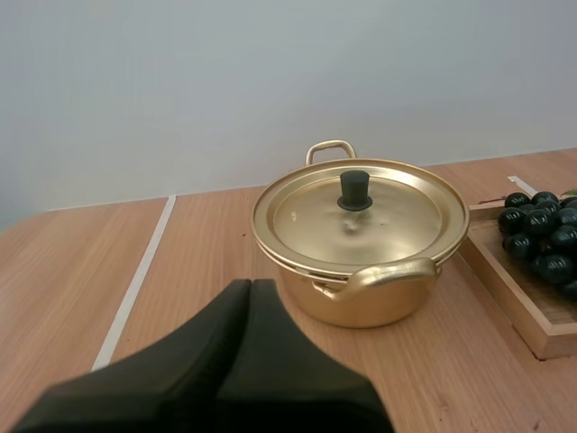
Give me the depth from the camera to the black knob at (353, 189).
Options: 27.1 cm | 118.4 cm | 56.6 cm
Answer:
27.1 cm
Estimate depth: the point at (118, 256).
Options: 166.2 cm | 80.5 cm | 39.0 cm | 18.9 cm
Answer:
39.0 cm
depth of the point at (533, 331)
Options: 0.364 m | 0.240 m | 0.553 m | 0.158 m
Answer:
0.240 m
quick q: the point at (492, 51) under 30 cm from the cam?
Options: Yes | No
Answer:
No
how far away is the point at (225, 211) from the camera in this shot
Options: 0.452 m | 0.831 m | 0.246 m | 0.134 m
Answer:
0.452 m
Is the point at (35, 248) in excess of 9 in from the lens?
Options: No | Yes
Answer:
Yes
